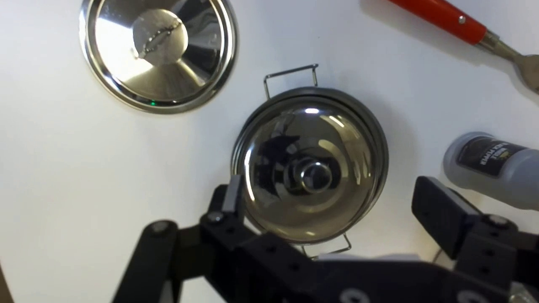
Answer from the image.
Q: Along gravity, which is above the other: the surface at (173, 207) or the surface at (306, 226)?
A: The surface at (306, 226).
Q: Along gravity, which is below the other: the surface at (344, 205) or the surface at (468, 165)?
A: The surface at (468, 165).
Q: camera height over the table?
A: About 22.4 cm.
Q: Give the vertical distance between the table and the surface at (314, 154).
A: About 4.8 cm.
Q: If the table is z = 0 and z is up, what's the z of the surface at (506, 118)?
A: About 0.0 cm.
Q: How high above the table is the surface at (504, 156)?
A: About 4.8 cm.
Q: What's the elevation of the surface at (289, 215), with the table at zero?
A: About 4.6 cm.
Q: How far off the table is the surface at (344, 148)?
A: About 4.7 cm.
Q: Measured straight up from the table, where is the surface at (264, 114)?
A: About 3.4 cm.
